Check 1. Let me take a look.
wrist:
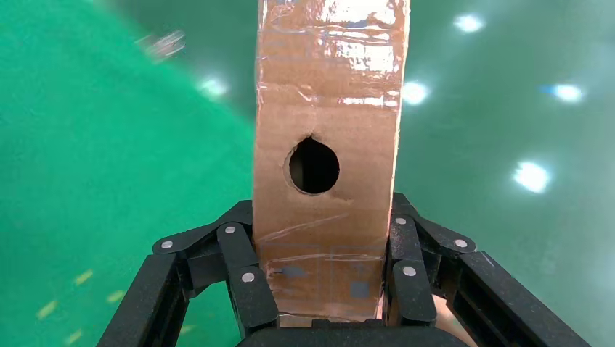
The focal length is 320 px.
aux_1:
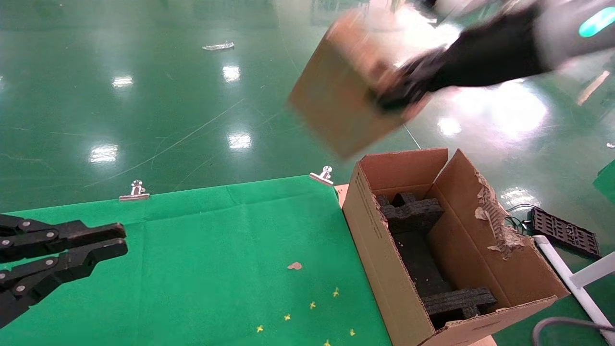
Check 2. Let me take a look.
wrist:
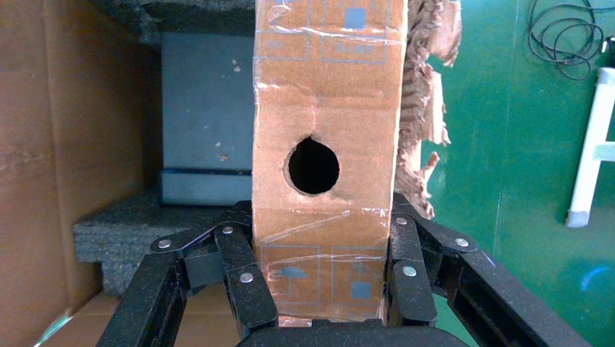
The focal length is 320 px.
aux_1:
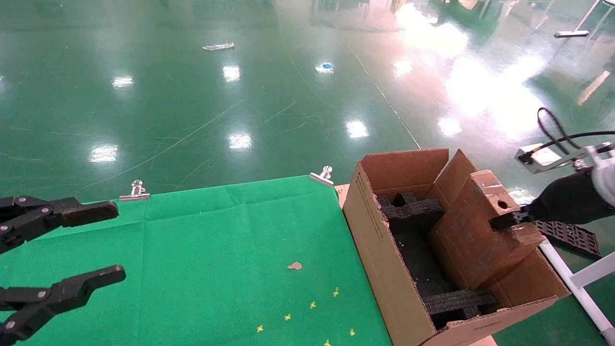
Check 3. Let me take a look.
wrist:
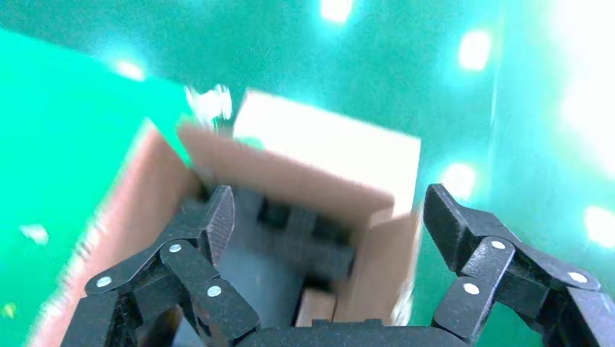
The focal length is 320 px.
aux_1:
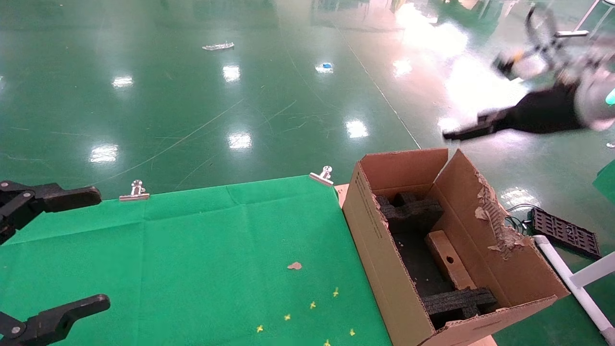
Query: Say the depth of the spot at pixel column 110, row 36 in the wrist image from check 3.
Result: 52.4 centimeters
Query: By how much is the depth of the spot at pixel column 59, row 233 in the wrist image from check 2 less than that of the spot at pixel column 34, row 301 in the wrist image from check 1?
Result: 18.2 centimeters
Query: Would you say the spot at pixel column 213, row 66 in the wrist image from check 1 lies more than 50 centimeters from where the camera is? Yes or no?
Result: yes
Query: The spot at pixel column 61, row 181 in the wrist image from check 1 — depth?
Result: 53.1 centimeters
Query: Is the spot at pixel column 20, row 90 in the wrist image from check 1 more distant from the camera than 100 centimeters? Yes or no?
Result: no
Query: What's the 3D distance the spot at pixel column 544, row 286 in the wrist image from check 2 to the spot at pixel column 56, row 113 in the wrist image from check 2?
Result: 63.4 centimeters
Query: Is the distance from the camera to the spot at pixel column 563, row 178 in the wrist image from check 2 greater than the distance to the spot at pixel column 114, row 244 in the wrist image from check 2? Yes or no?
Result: yes
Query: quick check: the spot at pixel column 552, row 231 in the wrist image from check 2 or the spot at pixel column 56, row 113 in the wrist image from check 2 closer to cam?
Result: the spot at pixel column 56, row 113 in the wrist image from check 2
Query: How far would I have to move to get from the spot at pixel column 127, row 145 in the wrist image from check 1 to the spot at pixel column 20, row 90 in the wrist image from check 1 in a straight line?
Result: 21.1 centimeters
